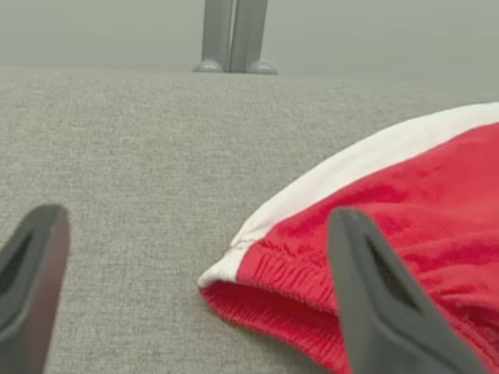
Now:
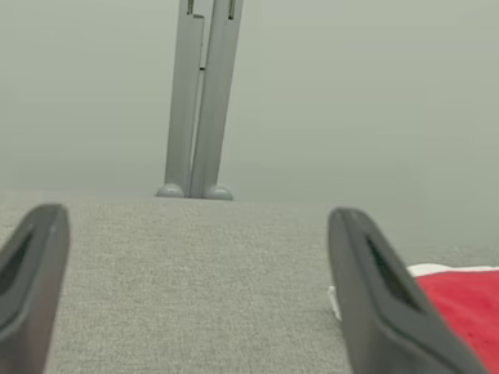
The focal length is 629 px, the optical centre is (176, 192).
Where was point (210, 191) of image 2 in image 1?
[253, 66]
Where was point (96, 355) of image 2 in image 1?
[120, 258]
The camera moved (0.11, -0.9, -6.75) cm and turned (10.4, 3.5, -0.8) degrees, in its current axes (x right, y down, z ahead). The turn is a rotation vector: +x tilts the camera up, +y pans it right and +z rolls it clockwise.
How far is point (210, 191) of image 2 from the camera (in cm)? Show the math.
In image 1: (253, 66)
Lens distortion: small
With the camera's turn undone = (253, 66) rotated by (-10.4, -3.5, 0.8) degrees = (214, 183)
Parallax in y = 183 − 191 = -8 px, too small to triangulate
Depth ≈ 88.1 cm
